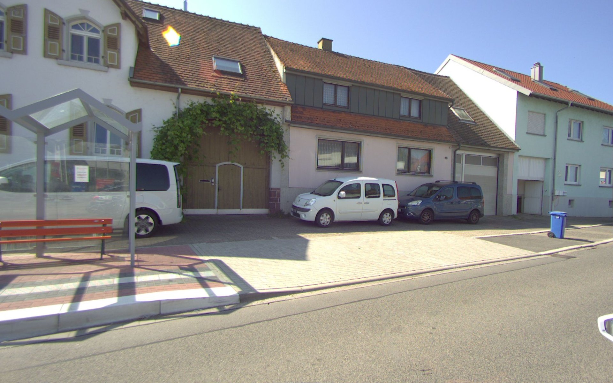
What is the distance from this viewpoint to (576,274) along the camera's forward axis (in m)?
6.19

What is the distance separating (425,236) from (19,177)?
9.99 m

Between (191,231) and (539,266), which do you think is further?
(191,231)

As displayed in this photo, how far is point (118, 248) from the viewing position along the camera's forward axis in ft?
21.7

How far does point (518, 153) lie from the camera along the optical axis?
19507mm

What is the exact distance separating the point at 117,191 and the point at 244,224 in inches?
151

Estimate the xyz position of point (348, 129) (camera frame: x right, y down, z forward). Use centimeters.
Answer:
(175, -274, 1395)

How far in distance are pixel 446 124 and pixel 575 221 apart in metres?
8.36

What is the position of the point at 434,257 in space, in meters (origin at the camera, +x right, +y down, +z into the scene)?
(2.87, 1.39, 7.17)

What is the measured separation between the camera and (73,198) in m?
7.29

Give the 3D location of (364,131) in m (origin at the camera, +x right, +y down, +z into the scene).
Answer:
(2.52, -2.74, 14.26)

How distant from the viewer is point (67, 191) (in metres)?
7.24

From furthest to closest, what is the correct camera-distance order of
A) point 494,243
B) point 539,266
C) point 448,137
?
point 448,137, point 494,243, point 539,266

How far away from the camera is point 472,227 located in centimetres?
1228

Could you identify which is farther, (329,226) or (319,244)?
(329,226)

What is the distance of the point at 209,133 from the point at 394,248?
8.15 meters

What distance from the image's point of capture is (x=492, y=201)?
61.9 feet

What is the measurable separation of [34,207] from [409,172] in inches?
559

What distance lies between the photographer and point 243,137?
12.5m

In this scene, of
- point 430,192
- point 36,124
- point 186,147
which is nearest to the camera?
point 36,124

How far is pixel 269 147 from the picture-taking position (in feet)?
39.8

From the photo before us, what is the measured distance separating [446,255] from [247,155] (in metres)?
8.33

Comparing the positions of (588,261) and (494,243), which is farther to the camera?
(494,243)
